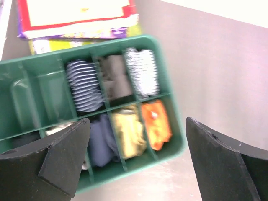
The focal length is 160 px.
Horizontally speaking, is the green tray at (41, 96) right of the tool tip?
no

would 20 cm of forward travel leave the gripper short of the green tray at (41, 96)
no

